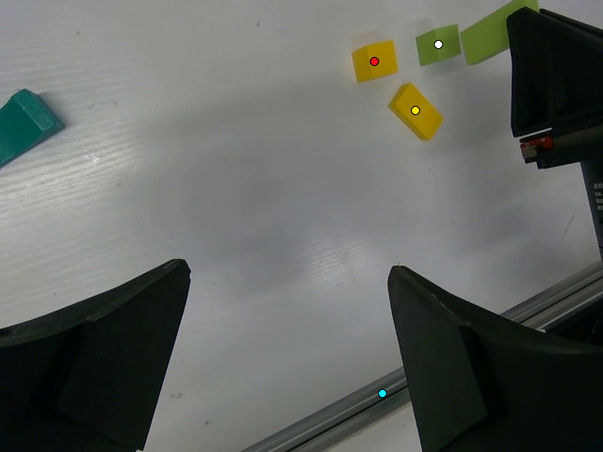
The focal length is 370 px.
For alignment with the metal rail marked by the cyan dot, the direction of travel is right.
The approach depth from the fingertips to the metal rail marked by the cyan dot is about 3 centimeters.
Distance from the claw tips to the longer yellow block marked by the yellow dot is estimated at 24 centimeters.
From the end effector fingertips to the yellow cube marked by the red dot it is 22 centimeters.
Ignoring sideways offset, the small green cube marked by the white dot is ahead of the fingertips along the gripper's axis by 24 centimeters.
